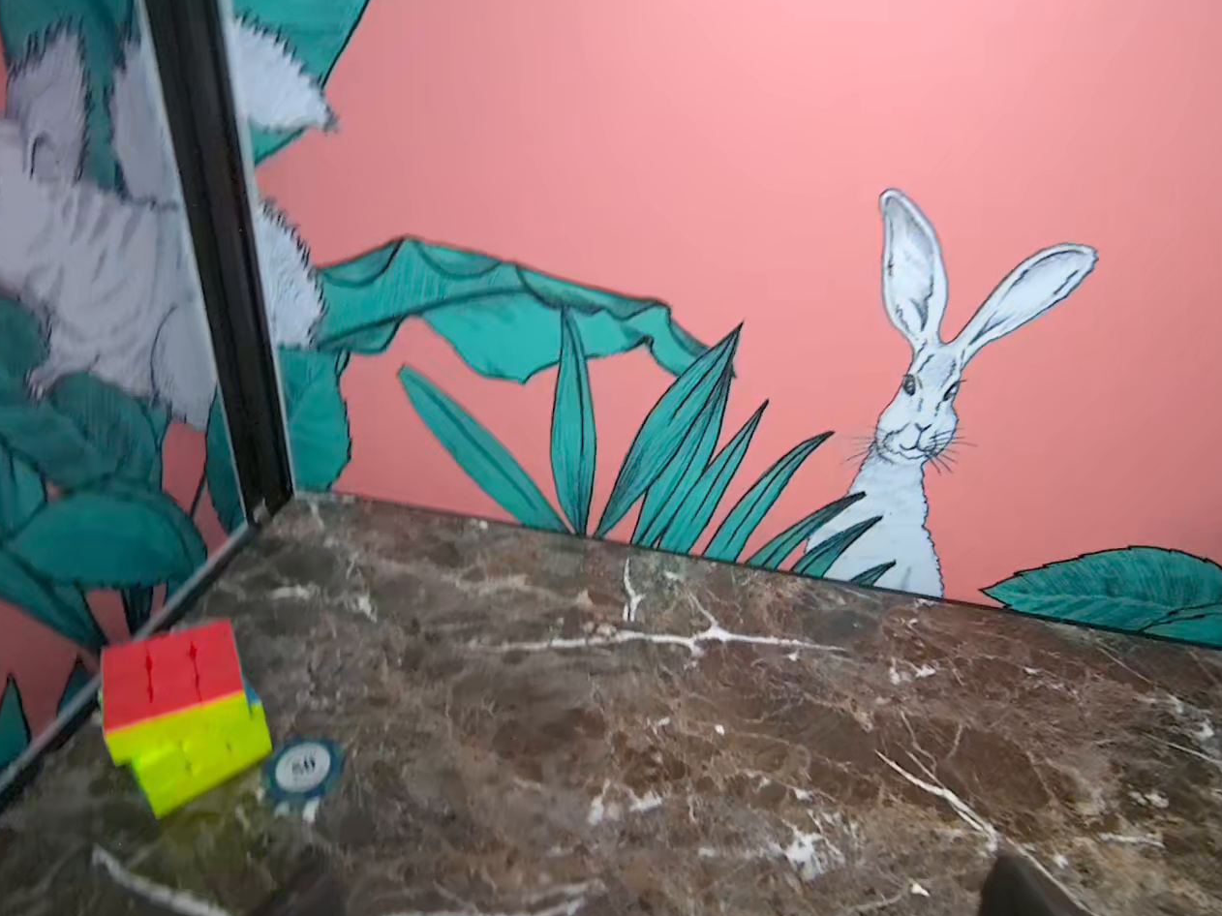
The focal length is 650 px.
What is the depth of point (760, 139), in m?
0.440
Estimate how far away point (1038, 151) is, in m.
0.440
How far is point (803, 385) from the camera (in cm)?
52.4
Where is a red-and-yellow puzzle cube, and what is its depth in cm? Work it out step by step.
Position in the image: (181, 712)
Endpoints: (151, 638), (207, 789)
Size in pixels = sqrt((207 - 151)^2 + (789 - 638)^2) = 161 px
Actual size ≈ 7.6 cm
Depth = focal length * actual size / size in pixels = 650 * 7.6 / 161 = 30.7 cm
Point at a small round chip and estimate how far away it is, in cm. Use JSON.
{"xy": [302, 765], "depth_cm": 34.9}
